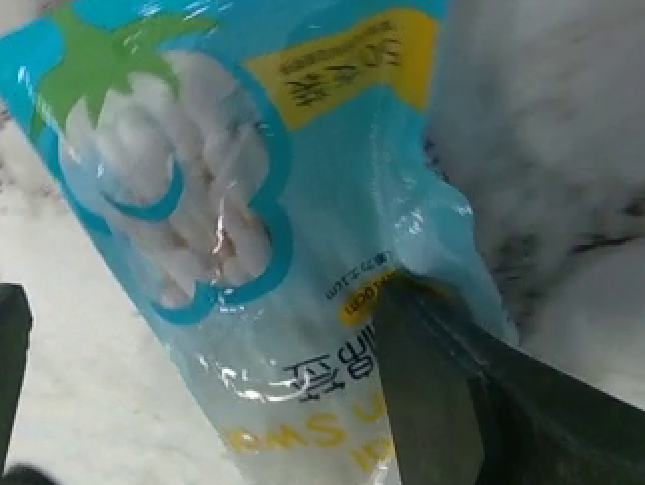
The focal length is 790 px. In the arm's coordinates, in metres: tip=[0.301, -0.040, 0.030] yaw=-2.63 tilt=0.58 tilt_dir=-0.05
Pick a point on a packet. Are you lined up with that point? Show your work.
Packet: at (223, 109)
Spot straight below the gripper: (202, 294)
Gap right in the picture ≈ 0.006 m
Gap up in the picture ≈ 0.041 m
Picture right, in the arm's axes = (cos(yaw), sin(yaw)) = (cos(-2.63), sin(-2.63)) = (-0.872, -0.490)
Picture up, in the arm's axes = (-sin(yaw), cos(yaw)) = (0.490, -0.872)
Move = gap right × picture right + gap up × picture up = 0.006 × (-0.872, -0.490) + 0.041 × (0.490, -0.872) = (0.015, -0.039) m
New position = tip + move = (0.301, -0.040) + (0.015, -0.039) = (0.316, -0.079) m
Distance to move = √(0.015² + (-0.039)²) = 0.042 m
Lined up (within 0.02 m)? 0.042 ≥ 0.02, so no
